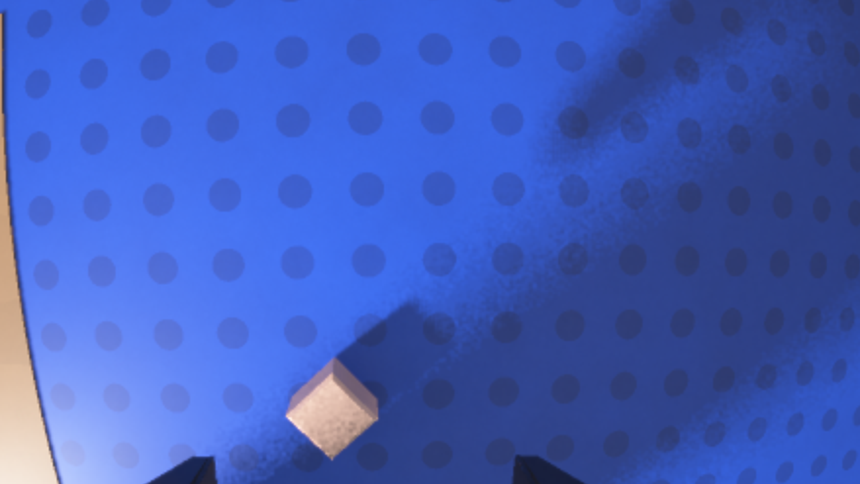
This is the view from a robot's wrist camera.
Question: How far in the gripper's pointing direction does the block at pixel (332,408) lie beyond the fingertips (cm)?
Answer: about 5.4 cm

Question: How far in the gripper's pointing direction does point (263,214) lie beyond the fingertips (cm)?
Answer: about 7.6 cm

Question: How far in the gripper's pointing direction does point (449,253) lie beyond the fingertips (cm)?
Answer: about 7.6 cm

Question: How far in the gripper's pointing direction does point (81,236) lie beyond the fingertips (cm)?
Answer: about 7.5 cm

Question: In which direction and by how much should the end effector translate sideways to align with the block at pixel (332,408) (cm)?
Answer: 1.0 cm left

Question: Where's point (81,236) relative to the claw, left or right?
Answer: left

